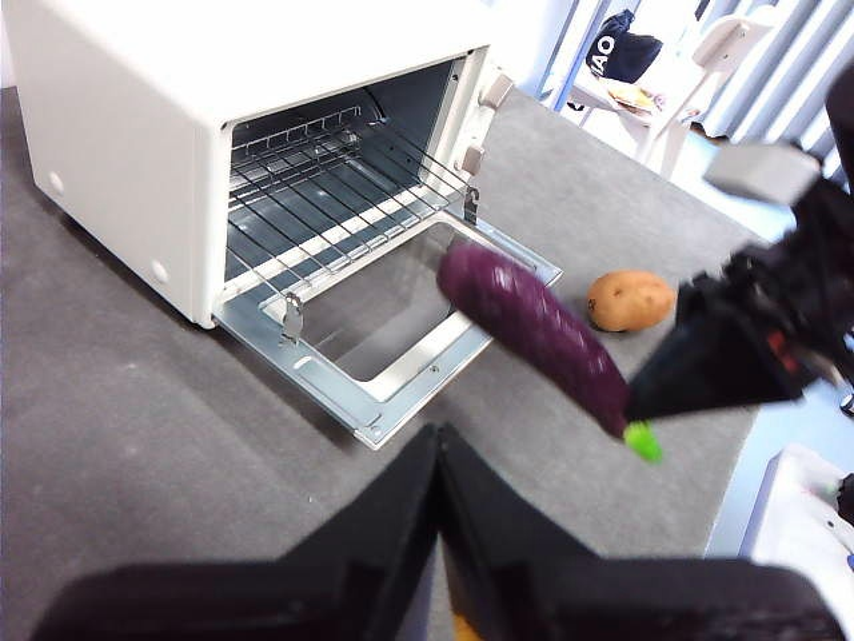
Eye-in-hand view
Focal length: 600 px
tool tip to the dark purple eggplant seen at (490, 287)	20cm
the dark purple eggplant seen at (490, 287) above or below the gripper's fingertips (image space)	above
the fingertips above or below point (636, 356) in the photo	below
